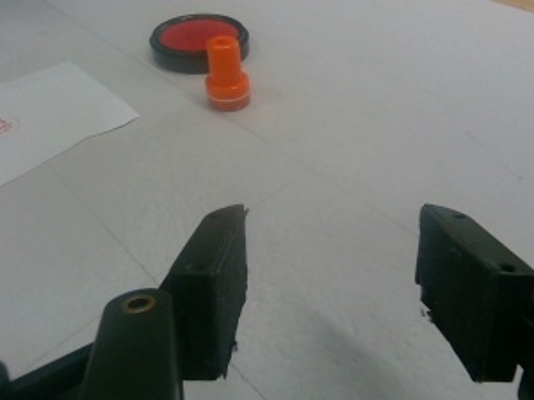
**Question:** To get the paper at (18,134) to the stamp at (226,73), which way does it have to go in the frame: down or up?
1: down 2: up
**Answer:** 2

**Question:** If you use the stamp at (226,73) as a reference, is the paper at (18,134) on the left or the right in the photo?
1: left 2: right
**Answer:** 1

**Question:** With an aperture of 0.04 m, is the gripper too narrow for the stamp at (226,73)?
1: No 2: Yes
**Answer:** 1

